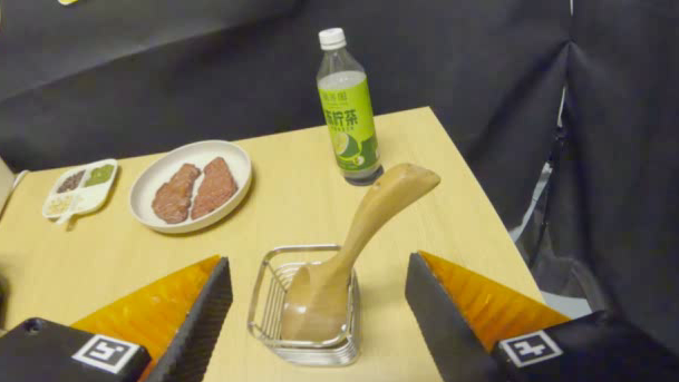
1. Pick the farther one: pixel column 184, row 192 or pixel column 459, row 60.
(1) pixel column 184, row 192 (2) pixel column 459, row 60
2
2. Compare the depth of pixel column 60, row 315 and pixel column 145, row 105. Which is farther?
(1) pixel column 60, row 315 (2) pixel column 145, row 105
2
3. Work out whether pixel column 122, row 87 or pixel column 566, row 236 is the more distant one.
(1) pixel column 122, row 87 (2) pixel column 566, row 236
2
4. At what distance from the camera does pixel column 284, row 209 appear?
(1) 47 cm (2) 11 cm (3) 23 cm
1
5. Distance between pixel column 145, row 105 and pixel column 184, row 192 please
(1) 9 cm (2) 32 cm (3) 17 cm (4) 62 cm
2
